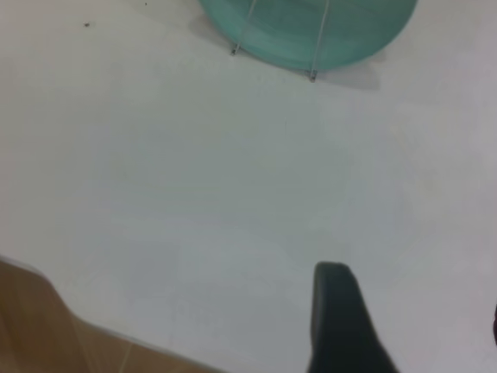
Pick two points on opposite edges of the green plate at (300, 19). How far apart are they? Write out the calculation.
Real size ≈ 18.6 cm
Edge pixels: (210, 19), (409, 19)
Size in the image = 409 - 210 = 199 px
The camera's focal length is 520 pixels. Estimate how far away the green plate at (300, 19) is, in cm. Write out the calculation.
Distance from the camera = focal length · real size / size in the image = 520 · 18.6 / 199 = 48.6 cm
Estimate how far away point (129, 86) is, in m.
0.508
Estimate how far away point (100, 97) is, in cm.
50.0
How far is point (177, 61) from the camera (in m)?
0.526
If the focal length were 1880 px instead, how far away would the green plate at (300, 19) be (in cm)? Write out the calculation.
Distance from the camera = focal length · real size / size in the image = 1880 · 18.6 / 199 = 175.7 cm
